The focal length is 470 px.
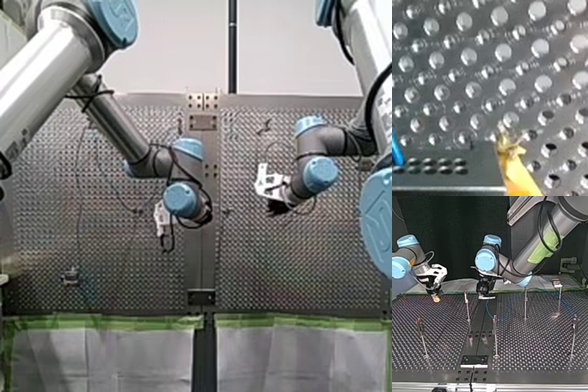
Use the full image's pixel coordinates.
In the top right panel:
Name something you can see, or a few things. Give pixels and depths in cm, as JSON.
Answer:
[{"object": "grey connector", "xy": [414, 173], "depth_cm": 11.4}]

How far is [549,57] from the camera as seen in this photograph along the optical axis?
10.61 inches

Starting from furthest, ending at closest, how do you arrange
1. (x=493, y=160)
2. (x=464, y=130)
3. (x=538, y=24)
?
(x=464, y=130) > (x=538, y=24) > (x=493, y=160)

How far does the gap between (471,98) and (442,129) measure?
0.028 meters

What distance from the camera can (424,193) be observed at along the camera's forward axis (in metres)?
0.108

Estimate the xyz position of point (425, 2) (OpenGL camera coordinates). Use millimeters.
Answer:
(-37, 55, -274)

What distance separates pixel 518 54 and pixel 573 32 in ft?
0.101

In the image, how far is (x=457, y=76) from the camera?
28.3 cm

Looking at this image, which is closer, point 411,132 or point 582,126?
point 582,126

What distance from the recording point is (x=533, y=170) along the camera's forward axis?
29.0cm

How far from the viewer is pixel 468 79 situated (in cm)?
28.2

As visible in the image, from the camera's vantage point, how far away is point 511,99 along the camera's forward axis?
0.920 ft

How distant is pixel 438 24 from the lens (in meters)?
0.277

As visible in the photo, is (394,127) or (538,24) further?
(394,127)

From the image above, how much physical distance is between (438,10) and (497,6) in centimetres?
3.4

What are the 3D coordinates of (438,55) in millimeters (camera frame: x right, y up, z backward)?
(-31, 25, -282)

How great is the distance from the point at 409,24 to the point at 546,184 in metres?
0.127

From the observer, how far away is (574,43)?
0.867 ft
